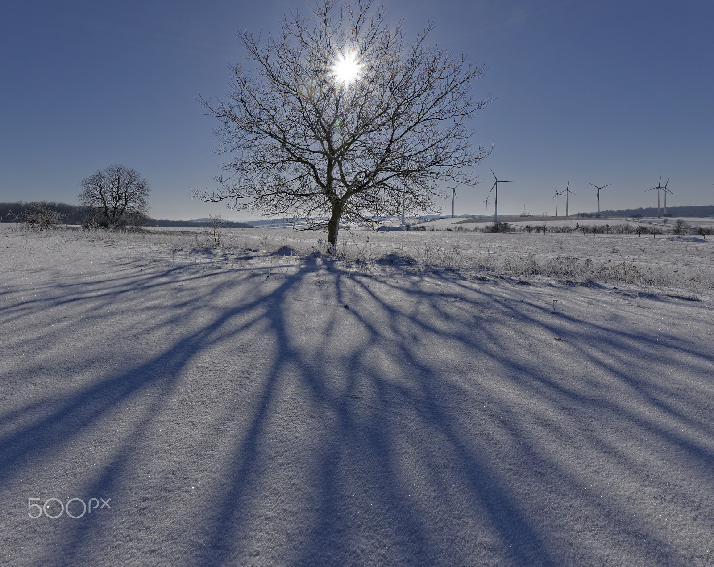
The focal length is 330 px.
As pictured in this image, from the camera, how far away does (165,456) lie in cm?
133

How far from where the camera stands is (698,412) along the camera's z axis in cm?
172

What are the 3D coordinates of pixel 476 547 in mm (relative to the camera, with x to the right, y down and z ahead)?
(369, 813, 1010)

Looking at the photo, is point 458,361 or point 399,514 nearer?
point 399,514

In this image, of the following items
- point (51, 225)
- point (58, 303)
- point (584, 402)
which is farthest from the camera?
point (51, 225)

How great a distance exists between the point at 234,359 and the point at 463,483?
1.60 m

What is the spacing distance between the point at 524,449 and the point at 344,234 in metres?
32.5

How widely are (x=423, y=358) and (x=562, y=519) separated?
1311mm

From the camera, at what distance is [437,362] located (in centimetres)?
229

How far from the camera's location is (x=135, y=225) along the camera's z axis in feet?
117

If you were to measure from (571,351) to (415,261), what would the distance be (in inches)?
211

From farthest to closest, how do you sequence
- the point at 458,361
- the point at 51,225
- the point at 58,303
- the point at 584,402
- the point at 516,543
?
the point at 51,225
the point at 58,303
the point at 458,361
the point at 584,402
the point at 516,543

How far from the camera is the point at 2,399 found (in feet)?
5.43

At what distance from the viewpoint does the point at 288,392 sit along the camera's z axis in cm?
182

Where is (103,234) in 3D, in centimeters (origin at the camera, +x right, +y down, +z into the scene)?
(-1177, -228, 1520)

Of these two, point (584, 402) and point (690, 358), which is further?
point (690, 358)

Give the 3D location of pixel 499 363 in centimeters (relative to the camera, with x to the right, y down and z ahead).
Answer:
(100, 56, 231)

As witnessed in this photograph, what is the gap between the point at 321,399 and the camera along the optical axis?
177 cm

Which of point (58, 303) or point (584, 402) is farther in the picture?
point (58, 303)

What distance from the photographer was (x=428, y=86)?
8859 mm

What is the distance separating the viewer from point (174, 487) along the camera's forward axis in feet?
3.88

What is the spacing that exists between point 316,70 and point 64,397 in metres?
9.76

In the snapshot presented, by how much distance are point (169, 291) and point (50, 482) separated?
313 cm
